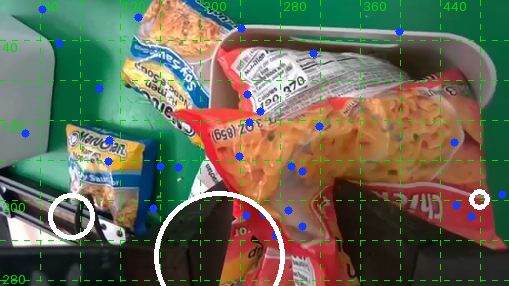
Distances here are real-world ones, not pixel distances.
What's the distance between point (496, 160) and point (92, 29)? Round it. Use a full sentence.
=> Point (496, 160) and point (92, 29) are 0.41 m apart.
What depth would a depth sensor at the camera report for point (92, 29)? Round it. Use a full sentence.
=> The distance from the camera to point (92, 29) is 0.32 m.
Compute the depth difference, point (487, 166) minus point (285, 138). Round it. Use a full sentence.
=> The front-to-back separation from point (285, 138) back to point (487, 166) is 0.08 m.
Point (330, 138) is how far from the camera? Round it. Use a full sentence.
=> In camera coordinates, point (330, 138) has a depth of 0.10 m.
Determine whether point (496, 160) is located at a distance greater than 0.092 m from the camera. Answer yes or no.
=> Yes.
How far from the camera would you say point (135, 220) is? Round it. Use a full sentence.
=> From where the picture was taken, point (135, 220) is about 0.32 m away.
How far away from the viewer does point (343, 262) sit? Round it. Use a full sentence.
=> The distance from the camera to point (343, 262) comes out to 0.10 m.
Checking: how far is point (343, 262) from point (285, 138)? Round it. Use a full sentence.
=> From point (343, 262) to point (285, 138) it is 0.05 m.
